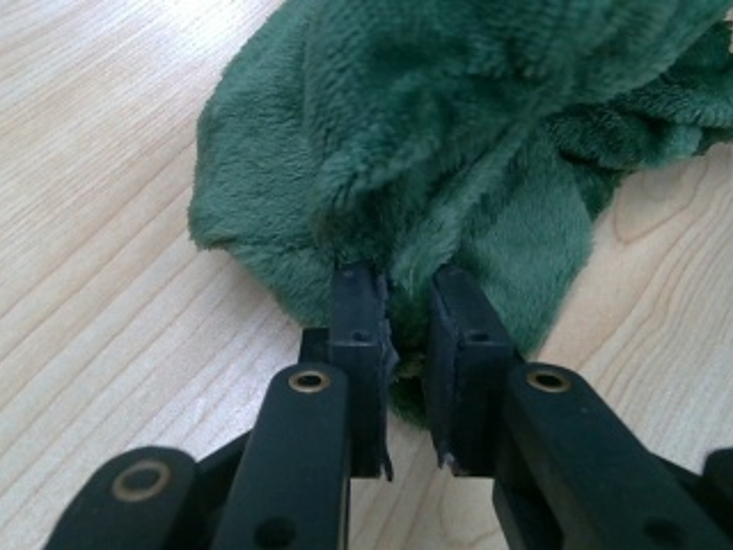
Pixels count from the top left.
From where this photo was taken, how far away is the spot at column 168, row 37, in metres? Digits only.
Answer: 0.181
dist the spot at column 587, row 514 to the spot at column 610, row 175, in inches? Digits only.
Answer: 4.5
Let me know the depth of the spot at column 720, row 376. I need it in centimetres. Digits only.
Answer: 13.6
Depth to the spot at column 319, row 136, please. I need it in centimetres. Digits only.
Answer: 9.7
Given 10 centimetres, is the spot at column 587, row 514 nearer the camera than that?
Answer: yes
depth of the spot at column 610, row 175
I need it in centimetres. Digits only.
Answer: 14.0
